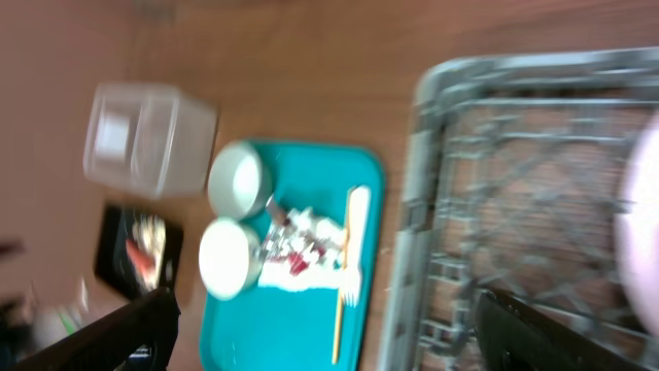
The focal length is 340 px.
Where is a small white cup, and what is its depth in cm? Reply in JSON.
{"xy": [230, 263], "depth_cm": 53.4}
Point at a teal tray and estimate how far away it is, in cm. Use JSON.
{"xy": [266, 329], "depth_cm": 52.7}
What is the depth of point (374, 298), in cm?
43.8
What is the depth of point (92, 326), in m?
0.068
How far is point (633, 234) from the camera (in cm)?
24.9
